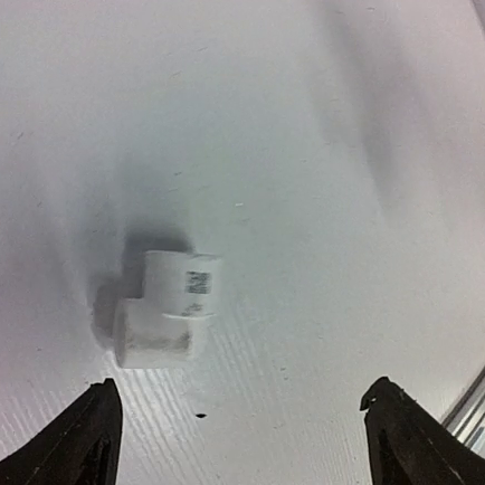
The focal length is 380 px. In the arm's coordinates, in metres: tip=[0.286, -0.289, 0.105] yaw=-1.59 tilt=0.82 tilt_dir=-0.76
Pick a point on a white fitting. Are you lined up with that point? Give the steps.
White fitting: pixel (160, 327)
Where the gripper would land if lowered vertically: (152, 349)
Error right in the image: about 0.004 m
Error up in the image: about 0.009 m
Image right, in the arm's axes = (cos(yaw), sin(yaw)) = (cos(-1.59), sin(-1.59)) = (-0.019, -1.000)
Image up, in the arm's axes = (-sin(yaw), cos(yaw)) = (1.000, -0.019)
Move = error right * image right + error up * image up = 0.004 * (-0.019, -1.000) + 0.009 * (1.000, -0.019) = (0.009, -0.004) m
Target = tip + move = (0.286, -0.289) + (0.009, -0.004) = (0.295, -0.293) m
Length of the move = sqrt(0.009^2 + (-0.004)^2) = 0.010 m
Lined up (within 0.02 m)? 0.010 < 0.02, so yes
